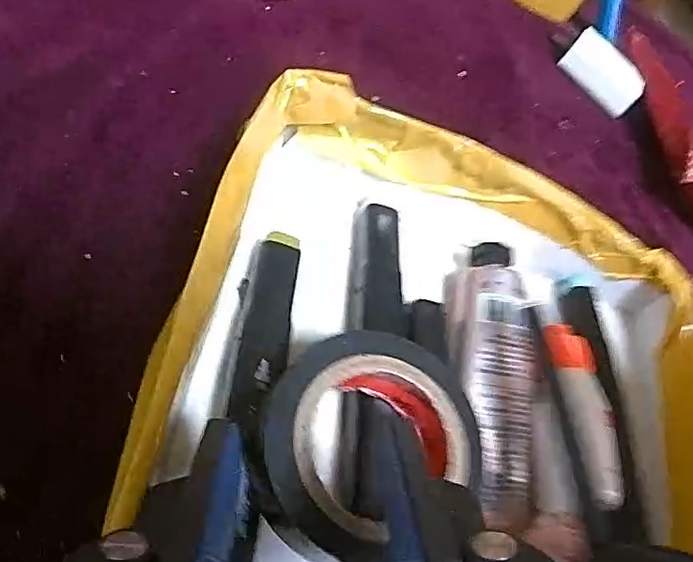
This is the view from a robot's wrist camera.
Is the surface at <602, 80> nearer the camera than the surface at <388, 233>, or is it the reverse?
A) the surface at <388, 233>
B) the surface at <602, 80>
Answer: A)
Is the surface at <208, 151> nearer the camera than the surface at <233, 31>, or is it the reverse?
A) the surface at <208, 151>
B) the surface at <233, 31>
Answer: A)
Is the surface at <649, 114> nearer the camera than the surface at <505, 174>, or is it the reverse?
A) the surface at <505, 174>
B) the surface at <649, 114>
Answer: A)
what depth is the surface at <78, 34> at
A) 33cm
B) 19cm
Answer: B)
